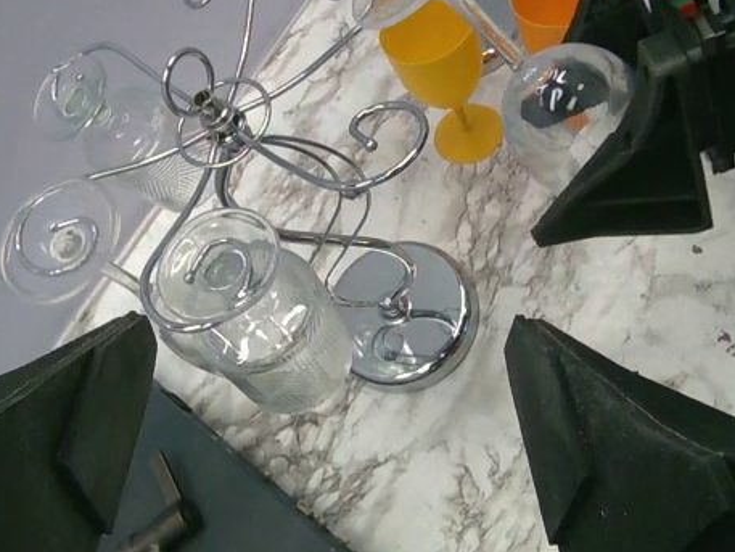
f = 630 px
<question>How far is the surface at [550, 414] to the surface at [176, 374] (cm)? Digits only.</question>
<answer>60.7</answer>
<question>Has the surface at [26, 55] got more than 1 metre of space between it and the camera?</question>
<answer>No</answer>
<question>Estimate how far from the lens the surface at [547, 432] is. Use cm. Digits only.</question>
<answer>12.6</answer>
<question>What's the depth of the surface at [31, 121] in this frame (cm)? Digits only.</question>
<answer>63.4</answer>
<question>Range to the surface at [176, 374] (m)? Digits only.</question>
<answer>0.675</answer>
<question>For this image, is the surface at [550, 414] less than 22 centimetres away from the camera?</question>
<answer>Yes</answer>
